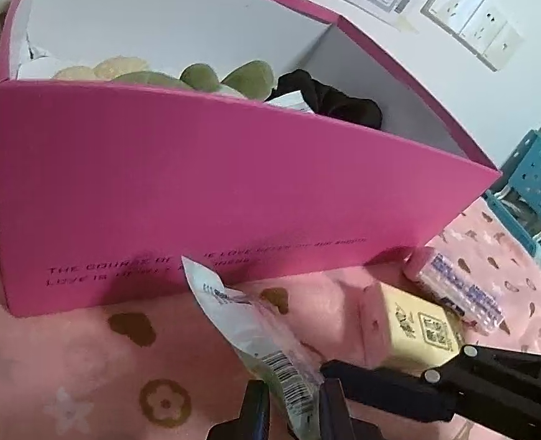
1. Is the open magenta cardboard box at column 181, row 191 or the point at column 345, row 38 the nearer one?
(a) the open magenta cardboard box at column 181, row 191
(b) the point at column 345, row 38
(a)
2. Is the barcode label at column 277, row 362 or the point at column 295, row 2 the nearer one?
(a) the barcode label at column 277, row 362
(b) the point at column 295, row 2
(a)
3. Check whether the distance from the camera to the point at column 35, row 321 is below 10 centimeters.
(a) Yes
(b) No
(b)
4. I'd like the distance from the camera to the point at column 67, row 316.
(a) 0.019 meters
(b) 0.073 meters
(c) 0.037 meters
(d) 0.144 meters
(d)
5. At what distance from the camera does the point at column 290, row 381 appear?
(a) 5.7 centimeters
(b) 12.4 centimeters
(b)
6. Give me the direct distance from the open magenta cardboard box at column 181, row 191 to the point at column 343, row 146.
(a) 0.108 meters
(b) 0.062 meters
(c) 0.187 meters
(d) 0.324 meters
(b)
